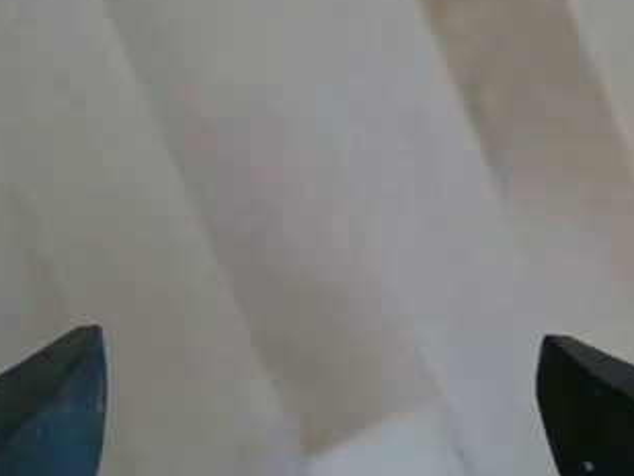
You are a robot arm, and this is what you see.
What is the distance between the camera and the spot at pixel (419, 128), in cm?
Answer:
21.8 cm
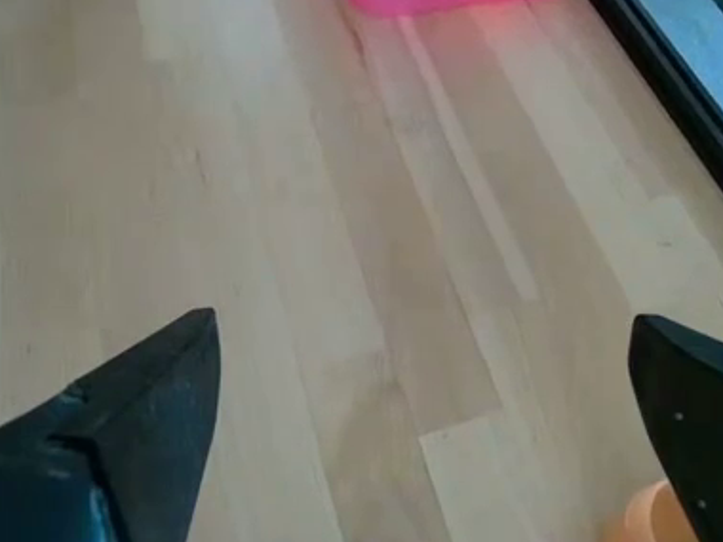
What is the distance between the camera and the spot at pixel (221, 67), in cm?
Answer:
41.5 cm
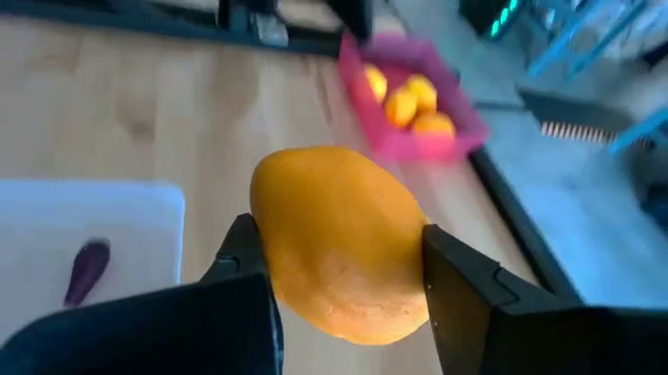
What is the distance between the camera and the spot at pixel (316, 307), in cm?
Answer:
9.2 cm
